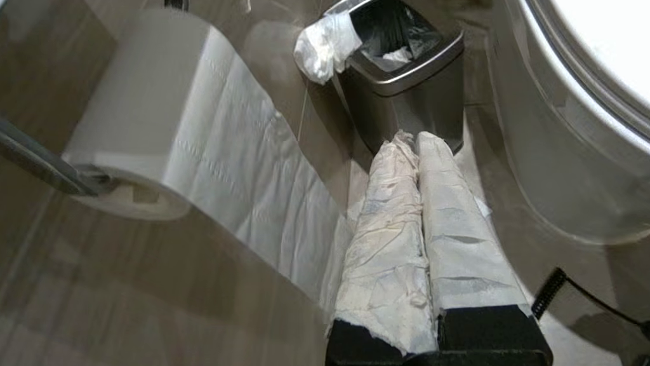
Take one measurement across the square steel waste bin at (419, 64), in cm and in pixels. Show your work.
Actual size: about 18.2 cm
Edges: (347, 66), (462, 64)
Apparent size = sqrt((462 - 347)^2 + (66 - 64)^2) = 115 px
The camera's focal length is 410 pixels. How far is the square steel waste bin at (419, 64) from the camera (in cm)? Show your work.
Depth = focal length * actual size / apparent size = 410 * 18.2 / 115 = 64.9 cm
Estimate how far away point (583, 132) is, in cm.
41.6
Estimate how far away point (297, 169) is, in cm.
31.3
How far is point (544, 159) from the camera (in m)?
0.63
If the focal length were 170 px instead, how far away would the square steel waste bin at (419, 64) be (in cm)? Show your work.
Depth = focal length * actual size / apparent size = 170 * 18.2 / 115 = 26.9 cm
